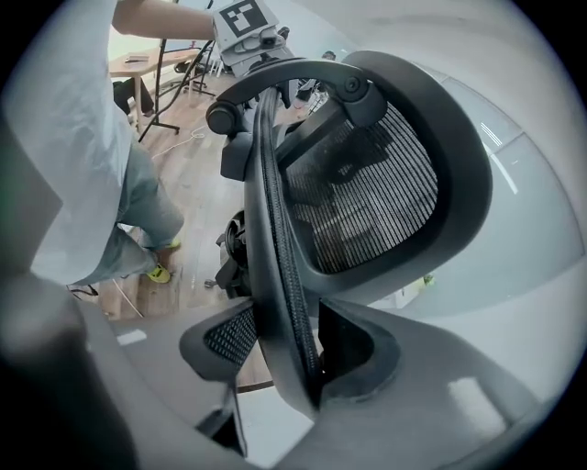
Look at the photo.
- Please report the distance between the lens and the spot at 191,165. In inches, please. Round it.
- The spot at 191,165 sits about 41 inches away.
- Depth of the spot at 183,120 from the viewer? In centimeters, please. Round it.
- Maybe 116 centimeters.
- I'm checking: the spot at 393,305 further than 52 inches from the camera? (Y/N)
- N
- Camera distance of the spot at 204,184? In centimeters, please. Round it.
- Approximately 107 centimeters.
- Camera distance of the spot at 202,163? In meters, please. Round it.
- Depth: 1.11 meters.
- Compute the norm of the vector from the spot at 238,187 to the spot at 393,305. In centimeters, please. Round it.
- 153 centimeters
